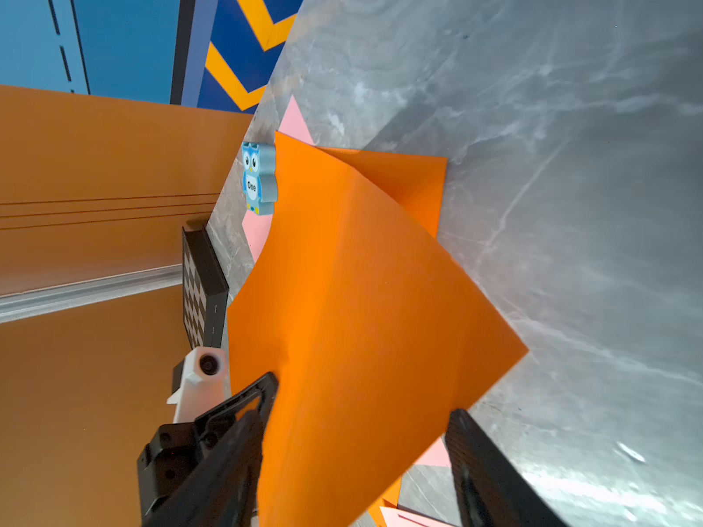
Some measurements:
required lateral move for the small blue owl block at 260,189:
Left
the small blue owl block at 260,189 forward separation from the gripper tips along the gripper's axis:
24.5 cm
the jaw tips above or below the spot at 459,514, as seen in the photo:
Above
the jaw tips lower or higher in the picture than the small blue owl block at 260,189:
Lower
